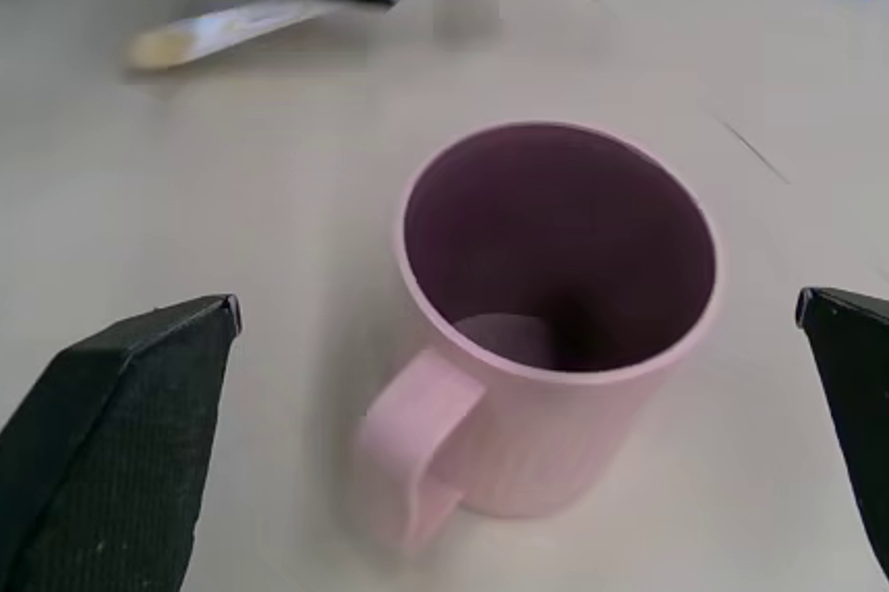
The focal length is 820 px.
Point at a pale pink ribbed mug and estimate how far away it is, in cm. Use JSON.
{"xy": [562, 261], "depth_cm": 24.9}
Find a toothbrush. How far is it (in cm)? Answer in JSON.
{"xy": [175, 44], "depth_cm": 33.2}
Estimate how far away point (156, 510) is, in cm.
7.7
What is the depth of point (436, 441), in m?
0.170
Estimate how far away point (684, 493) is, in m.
0.256
